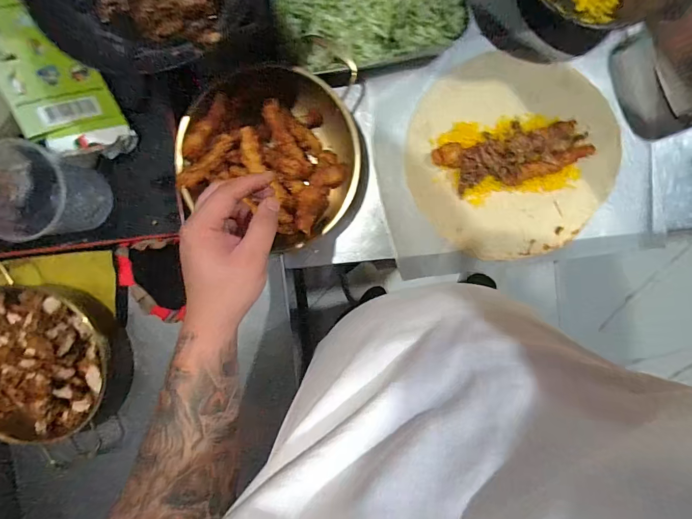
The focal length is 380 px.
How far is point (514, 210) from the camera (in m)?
0.46
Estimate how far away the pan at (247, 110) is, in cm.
48.9
